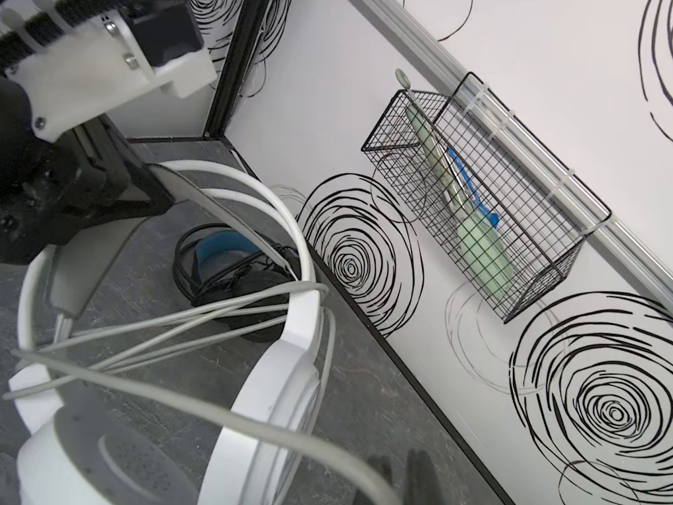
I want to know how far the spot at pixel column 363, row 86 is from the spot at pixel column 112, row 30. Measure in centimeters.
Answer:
53.5 centimetres
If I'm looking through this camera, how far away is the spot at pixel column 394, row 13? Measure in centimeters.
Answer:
Depth: 56.3 centimetres.
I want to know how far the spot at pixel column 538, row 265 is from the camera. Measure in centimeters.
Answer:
About 51.4 centimetres from the camera.
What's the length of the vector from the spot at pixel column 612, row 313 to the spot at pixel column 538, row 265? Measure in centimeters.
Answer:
That's roughly 12.1 centimetres.
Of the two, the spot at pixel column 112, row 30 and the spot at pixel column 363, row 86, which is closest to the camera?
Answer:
The spot at pixel column 112, row 30, by the look of it.
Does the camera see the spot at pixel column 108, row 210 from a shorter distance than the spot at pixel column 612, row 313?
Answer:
yes
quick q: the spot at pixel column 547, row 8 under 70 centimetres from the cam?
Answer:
yes
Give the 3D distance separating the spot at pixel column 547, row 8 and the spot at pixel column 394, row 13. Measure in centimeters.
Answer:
They're about 21.4 centimetres apart.
